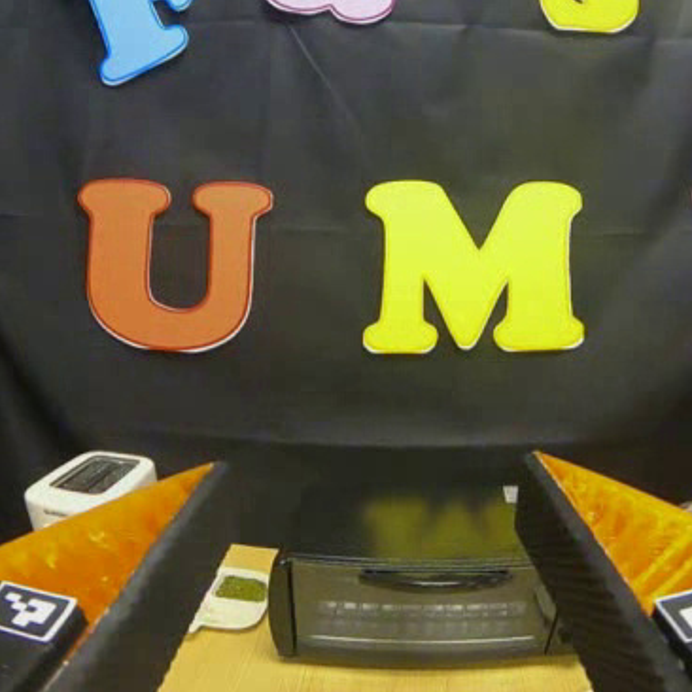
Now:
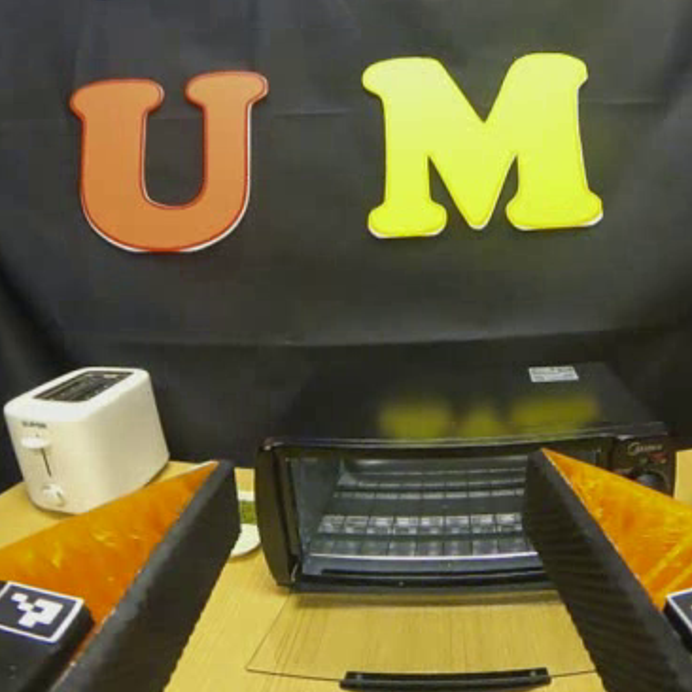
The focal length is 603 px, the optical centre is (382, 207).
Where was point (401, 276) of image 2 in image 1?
[391, 387]
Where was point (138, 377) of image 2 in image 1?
[145, 466]
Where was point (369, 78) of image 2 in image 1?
[372, 199]
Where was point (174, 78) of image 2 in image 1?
[182, 183]
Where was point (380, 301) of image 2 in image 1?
[370, 408]
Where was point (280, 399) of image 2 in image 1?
[272, 489]
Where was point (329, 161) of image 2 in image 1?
[329, 278]
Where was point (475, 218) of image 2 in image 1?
[464, 339]
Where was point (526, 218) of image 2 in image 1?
[512, 340]
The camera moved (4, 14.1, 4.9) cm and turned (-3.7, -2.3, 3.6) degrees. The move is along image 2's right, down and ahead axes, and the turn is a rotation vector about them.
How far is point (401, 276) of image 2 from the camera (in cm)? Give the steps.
Match in image 1: (391, 387)
Lens distortion: too large to triangulate
Depth by eye ≈ 85.6 cm
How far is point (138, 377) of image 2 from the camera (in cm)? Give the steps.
Match in image 1: (145, 466)
Lens distortion: too large to triangulate
Depth by eye ≈ 72.8 cm
